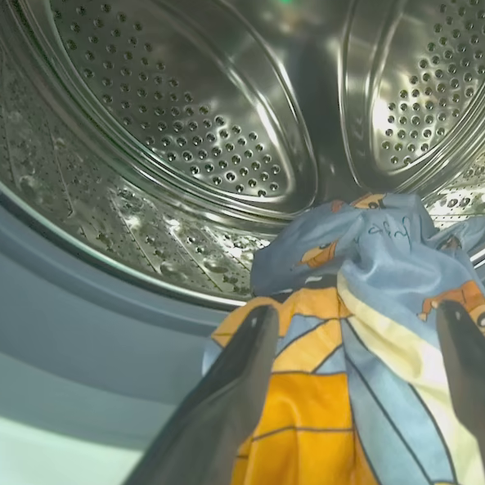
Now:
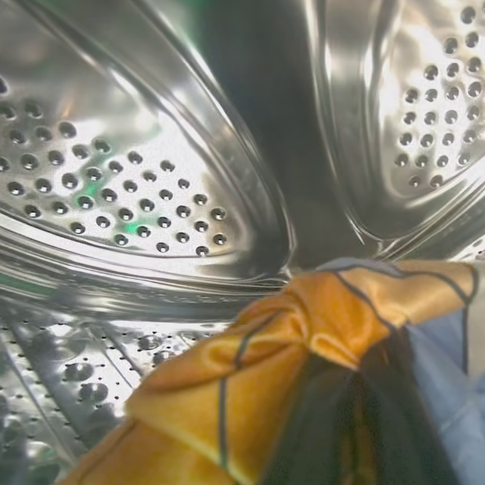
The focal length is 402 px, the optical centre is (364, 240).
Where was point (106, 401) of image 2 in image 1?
[220, 248]
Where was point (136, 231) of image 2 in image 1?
[235, 173]
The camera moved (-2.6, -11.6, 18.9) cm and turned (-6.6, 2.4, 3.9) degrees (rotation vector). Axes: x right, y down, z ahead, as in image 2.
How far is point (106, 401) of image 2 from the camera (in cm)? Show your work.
Match in image 1: (220, 248)
Lens distortion: too large to triangulate
Depth ≈ 21.4 cm
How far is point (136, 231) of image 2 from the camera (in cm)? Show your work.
Match in image 1: (235, 173)
Lens distortion: small
With the camera's turn undone = (235, 173) rotated by (6.6, -2.4, -3.9) degrees = (207, 133)
Parallax in y = 133 - 231 = -98 px
Pixels from centre = 133 - 240 = -107 px
Depth = (focal length × move down - pixels from centre × move ahead) / parallax = (402 × (-11.6) - (-107) × 18.9) / (-98) = (-4663.2 - (-2022.3)) / (-98) = -2640.9 / (-98) = 26.9 cm
